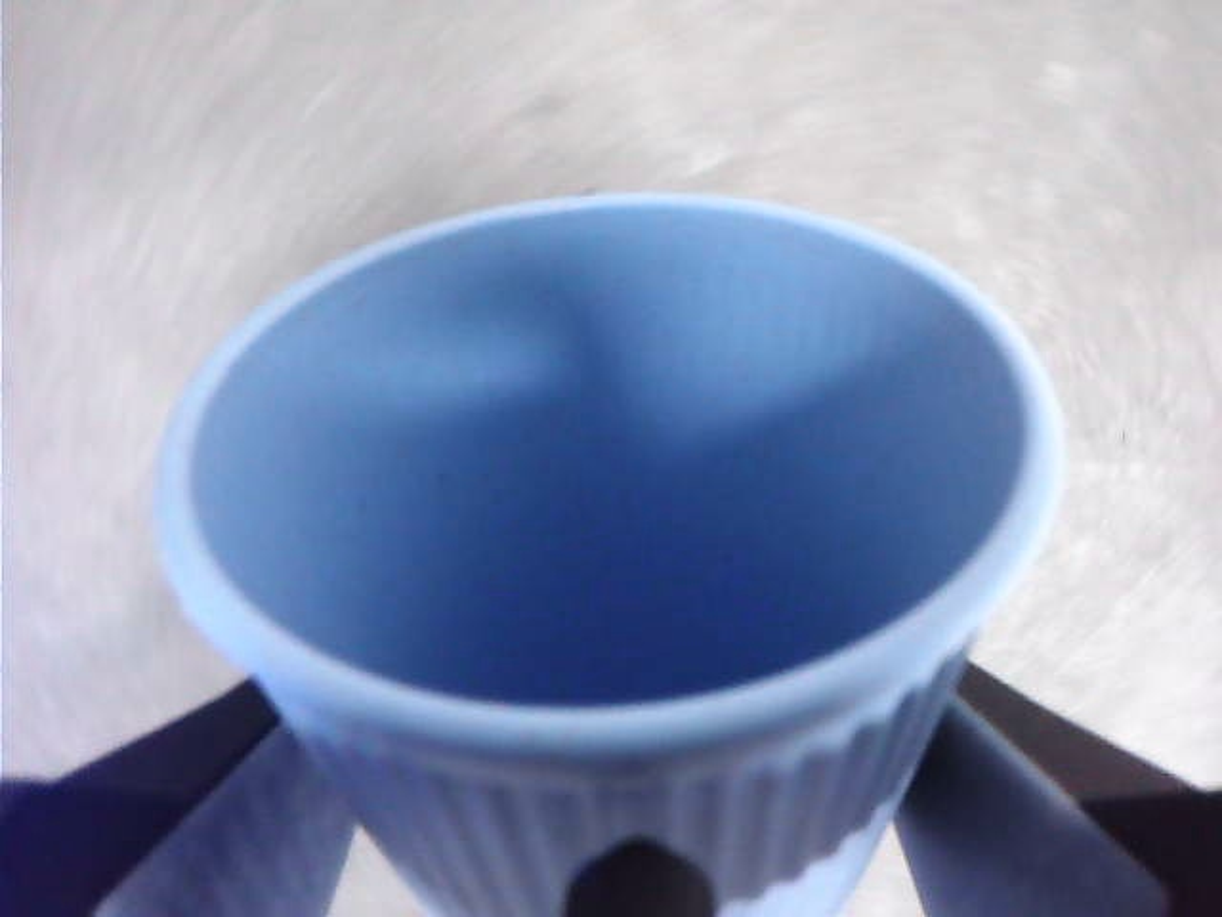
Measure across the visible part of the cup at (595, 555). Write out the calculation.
Actual span ~ 7.4 cm
Opposite edges: (163, 555), (1032, 555)
Span in pixels = 1032 - 163 = 869 px
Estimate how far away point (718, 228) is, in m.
0.116
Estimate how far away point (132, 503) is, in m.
0.183
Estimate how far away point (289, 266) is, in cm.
19.6
